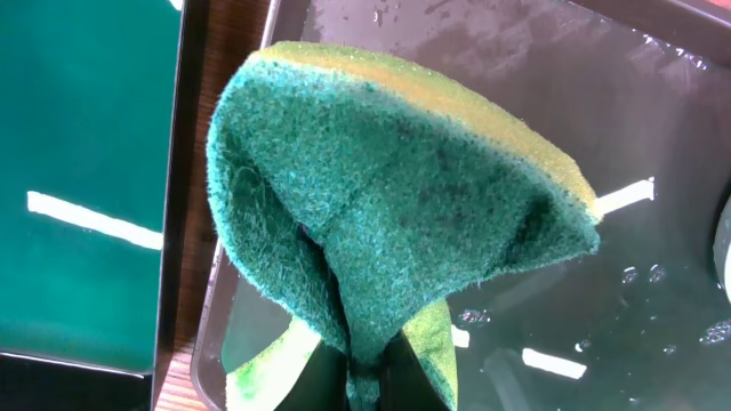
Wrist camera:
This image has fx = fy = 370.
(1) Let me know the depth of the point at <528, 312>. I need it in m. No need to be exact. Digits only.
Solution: 0.22
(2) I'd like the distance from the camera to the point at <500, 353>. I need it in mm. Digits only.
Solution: 234
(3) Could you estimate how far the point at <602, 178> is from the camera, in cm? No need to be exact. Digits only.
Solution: 19
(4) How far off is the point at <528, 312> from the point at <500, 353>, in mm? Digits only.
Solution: 34
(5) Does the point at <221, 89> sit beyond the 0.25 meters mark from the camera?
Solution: No.
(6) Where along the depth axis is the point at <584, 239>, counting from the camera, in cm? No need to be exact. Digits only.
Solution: 6
